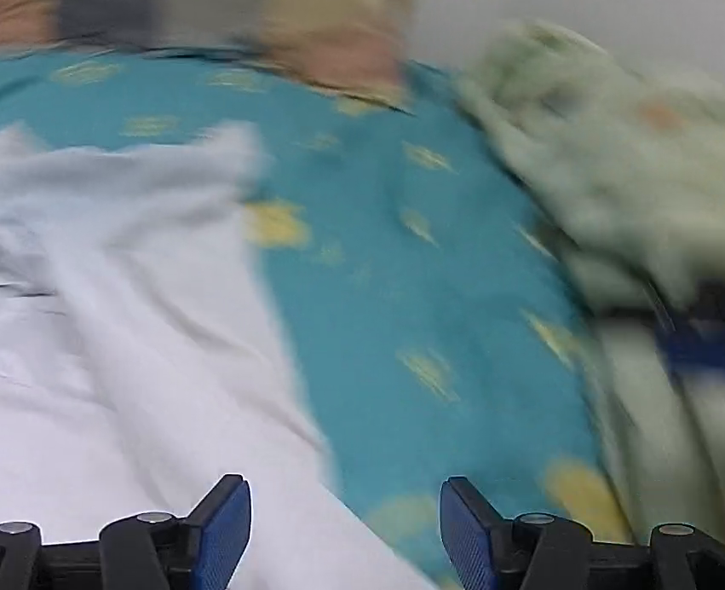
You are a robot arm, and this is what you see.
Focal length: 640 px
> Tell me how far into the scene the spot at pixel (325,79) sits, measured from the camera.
36.5 in.
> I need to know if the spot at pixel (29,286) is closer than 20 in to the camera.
Yes.
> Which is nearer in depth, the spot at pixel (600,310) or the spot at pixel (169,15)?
Pretty sure it's the spot at pixel (600,310).
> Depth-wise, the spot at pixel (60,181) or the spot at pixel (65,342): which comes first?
That's the spot at pixel (65,342).
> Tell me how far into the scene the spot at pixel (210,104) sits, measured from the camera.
Approximately 28.7 in.
